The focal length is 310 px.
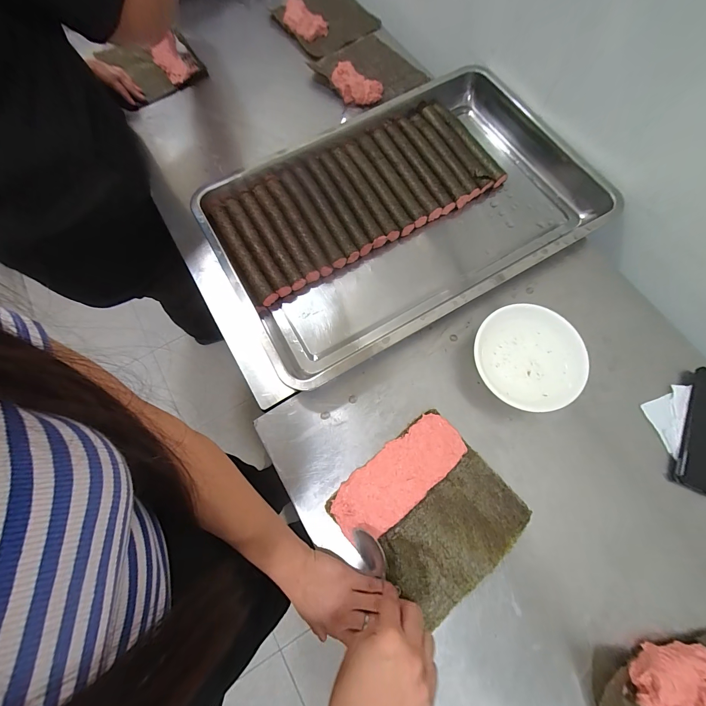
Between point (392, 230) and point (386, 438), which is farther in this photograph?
point (392, 230)

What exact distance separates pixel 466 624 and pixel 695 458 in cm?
36.9

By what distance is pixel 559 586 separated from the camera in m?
0.371

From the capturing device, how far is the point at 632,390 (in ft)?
1.439

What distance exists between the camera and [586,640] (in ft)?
1.164

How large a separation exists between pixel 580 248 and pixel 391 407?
1.296 ft

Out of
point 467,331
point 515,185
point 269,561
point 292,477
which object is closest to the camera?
point 269,561

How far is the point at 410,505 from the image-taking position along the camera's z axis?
39.8cm

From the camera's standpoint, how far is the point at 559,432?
0.434 meters

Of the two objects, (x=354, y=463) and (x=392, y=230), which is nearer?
(x=354, y=463)

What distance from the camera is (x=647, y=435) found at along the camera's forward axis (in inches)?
16.73

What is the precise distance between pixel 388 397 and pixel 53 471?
35.7 centimetres

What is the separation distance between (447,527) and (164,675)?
32.0 centimetres

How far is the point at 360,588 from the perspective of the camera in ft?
1.222

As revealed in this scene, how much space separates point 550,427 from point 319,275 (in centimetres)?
40.3

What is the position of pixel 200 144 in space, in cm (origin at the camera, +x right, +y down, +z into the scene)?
(-29.6, -40.5, 61.0)

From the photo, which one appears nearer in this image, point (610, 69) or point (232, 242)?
point (232, 242)

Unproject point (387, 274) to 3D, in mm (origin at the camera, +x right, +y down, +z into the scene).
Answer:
(55, -128, 509)

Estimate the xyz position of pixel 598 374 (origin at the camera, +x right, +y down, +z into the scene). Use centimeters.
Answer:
(34.7, 3.1, 44.5)

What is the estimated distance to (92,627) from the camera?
14.2 centimetres

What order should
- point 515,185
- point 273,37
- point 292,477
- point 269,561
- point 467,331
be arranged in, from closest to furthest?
1. point 269,561
2. point 292,477
3. point 467,331
4. point 515,185
5. point 273,37

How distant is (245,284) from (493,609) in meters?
0.539

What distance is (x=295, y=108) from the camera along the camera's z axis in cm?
68.4
